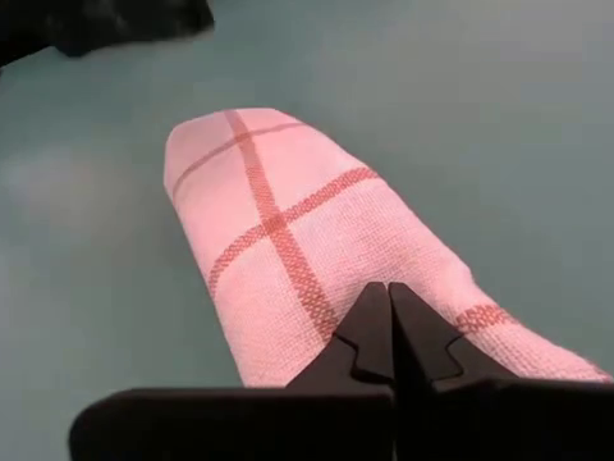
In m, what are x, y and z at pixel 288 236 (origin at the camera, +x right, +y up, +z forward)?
(-0.005, -0.002, 0.129)

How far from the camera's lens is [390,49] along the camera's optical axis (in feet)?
0.675

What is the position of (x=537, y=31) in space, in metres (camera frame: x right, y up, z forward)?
(0.110, 0.095, 0.188)

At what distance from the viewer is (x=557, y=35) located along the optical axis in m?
0.184

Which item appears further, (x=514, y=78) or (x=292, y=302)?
(x=514, y=78)

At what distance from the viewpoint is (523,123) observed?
0.528 ft

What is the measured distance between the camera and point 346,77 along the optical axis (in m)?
0.203

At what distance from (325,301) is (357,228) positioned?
25 millimetres

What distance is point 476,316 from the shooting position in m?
0.096

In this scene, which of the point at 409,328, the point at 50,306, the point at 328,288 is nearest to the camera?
the point at 409,328

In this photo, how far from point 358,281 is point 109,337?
0.099 meters

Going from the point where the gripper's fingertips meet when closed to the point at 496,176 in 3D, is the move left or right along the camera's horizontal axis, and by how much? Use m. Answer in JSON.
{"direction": "right", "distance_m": 0.053}

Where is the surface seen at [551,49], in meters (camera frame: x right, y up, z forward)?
(0.111, 0.082, 0.179)

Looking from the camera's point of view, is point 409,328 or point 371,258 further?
point 371,258

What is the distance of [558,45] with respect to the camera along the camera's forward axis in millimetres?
180

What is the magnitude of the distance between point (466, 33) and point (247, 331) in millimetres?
177

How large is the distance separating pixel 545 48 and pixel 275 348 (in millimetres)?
179

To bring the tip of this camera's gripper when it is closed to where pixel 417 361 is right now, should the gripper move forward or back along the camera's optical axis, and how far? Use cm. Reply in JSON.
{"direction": "back", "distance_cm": 4.1}

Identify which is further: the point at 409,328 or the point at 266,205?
the point at 266,205

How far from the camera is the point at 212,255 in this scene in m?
0.136

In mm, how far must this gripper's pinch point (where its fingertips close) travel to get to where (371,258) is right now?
14

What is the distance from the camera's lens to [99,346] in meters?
0.155

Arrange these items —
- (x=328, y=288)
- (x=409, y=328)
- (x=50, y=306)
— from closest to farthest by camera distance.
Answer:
(x=409, y=328), (x=328, y=288), (x=50, y=306)

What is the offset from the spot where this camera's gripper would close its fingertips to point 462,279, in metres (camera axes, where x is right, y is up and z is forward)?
(0.022, 0.006, -0.002)

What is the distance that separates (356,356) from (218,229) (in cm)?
8.5

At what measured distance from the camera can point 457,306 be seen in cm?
9.9
